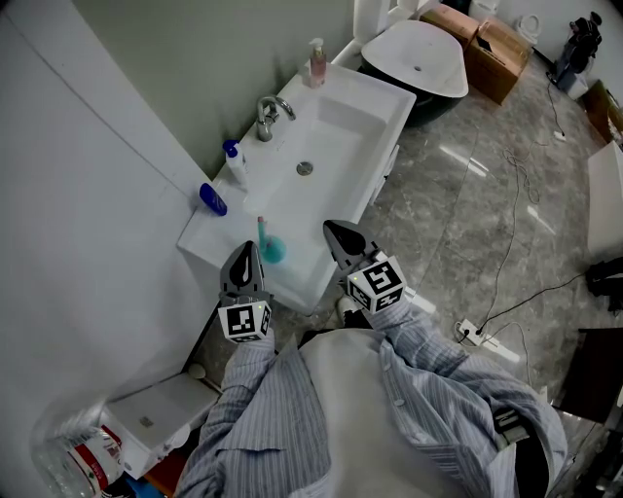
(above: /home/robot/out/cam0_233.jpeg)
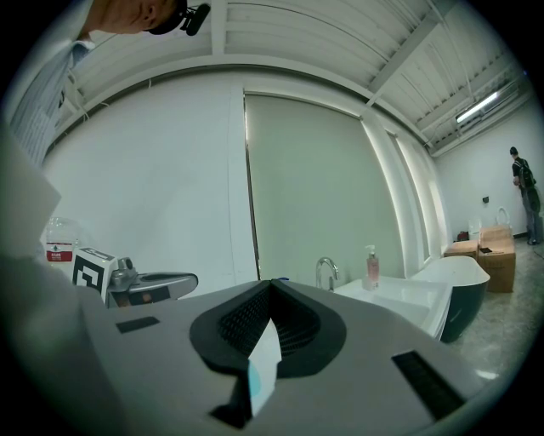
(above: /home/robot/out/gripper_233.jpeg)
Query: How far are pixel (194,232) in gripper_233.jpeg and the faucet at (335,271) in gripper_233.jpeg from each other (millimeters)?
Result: They're about 612 mm apart.
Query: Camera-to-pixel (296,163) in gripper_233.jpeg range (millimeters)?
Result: The depth is 898 mm.
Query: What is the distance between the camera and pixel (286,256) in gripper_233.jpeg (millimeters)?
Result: That's 741 mm.
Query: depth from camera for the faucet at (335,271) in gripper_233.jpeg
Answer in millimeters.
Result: 451 mm, roughly.
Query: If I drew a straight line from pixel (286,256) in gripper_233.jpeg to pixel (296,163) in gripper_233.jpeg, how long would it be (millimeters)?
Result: Just about 653 mm.
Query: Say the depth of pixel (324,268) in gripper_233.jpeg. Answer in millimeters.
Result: Somewhere near 765 mm.
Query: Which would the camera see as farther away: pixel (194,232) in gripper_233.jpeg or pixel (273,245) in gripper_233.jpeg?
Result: The more distant is pixel (273,245) in gripper_233.jpeg.
